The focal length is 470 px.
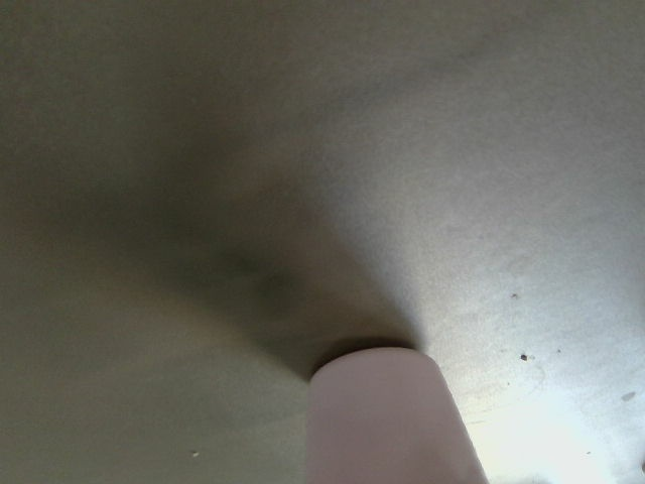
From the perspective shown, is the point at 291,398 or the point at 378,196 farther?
the point at 291,398

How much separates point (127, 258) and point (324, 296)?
0.209 ft

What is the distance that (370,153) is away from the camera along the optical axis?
117 mm

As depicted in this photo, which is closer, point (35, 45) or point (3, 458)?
point (35, 45)

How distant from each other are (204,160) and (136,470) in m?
0.217

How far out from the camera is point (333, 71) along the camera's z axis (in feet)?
0.327

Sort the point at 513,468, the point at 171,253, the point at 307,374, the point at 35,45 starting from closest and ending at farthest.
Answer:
the point at 35,45, the point at 171,253, the point at 307,374, the point at 513,468

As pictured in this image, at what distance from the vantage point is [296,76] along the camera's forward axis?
0.327ft

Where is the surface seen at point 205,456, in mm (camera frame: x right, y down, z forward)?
(-65, 118, 254)

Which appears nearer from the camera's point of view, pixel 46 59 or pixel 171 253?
pixel 46 59

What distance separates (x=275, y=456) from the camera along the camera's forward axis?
26.8 cm

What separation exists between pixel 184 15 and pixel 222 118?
2.3 cm

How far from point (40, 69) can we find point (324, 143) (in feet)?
0.199

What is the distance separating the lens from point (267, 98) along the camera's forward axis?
0.102 metres

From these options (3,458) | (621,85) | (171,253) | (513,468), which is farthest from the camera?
(513,468)

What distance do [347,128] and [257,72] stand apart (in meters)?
0.025

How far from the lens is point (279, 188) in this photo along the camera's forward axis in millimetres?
121

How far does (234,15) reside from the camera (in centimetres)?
8.9

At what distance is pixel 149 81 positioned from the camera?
0.315 ft

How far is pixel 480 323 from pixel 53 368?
163 millimetres

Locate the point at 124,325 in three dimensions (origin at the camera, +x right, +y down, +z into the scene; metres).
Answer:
(-0.067, 0.028, 0.157)

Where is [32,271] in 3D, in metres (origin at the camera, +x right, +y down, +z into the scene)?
(-0.083, 0.009, 0.132)

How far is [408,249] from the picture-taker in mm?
147
